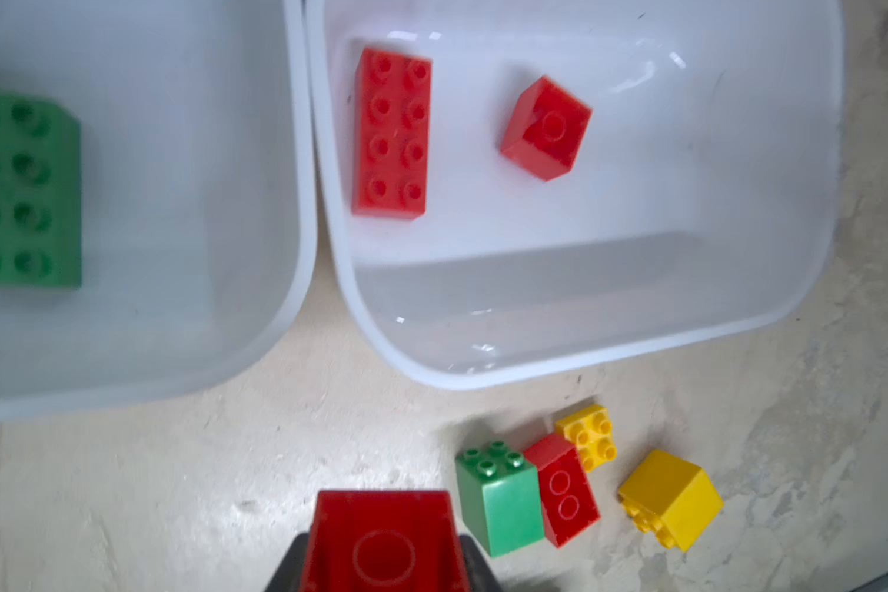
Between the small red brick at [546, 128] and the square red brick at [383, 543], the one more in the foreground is the square red brick.
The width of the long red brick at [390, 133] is 3.4 cm.
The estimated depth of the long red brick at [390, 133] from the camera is 17.6 cm.
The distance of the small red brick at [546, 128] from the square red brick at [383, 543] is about 19.0 cm.
